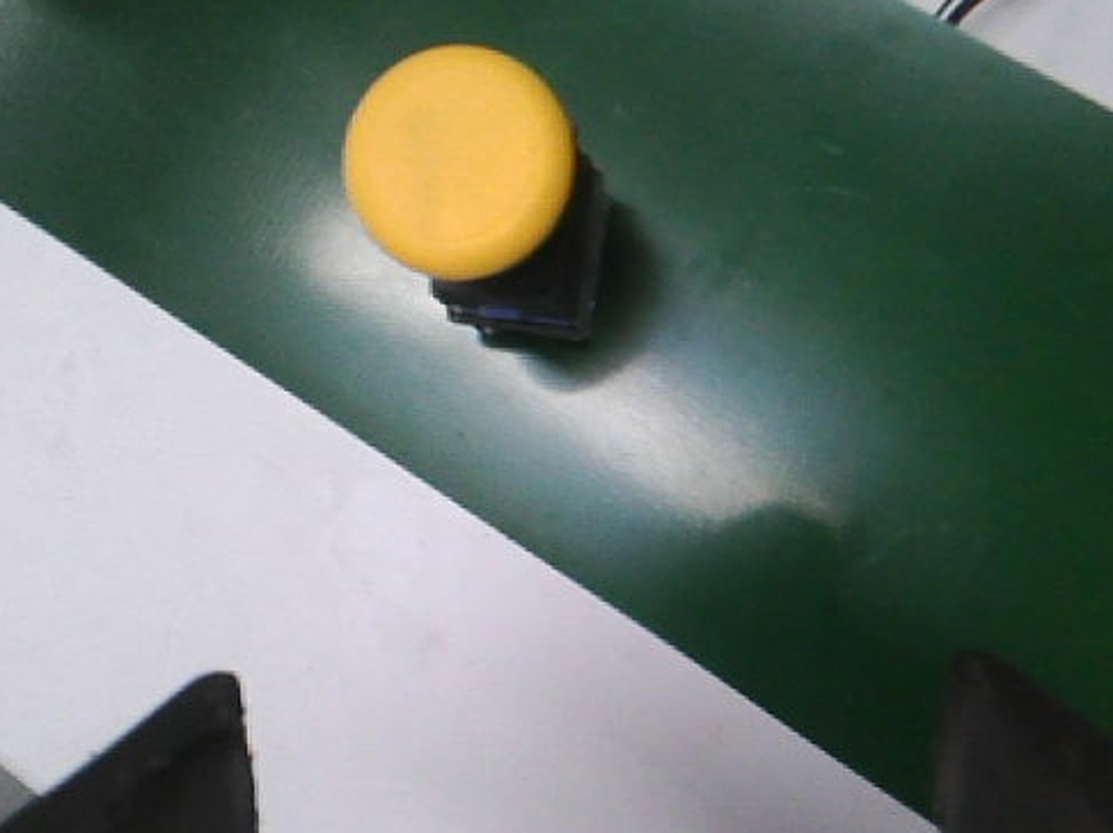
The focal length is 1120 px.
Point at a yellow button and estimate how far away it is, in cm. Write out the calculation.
Pixel: (461, 143)
Edge pixels: (379, 78), (542, 242)
Apparent size = √((542 − 379)² + (242 − 78)²) = 231 px
Physical size ≈ 3.7 cm
Depth = focal length × physical size / apparent size = 1120 × 3.7 / 231 = 17.9 cm
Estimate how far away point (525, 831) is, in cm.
31.6
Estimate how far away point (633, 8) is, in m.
0.258
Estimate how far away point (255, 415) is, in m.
0.336
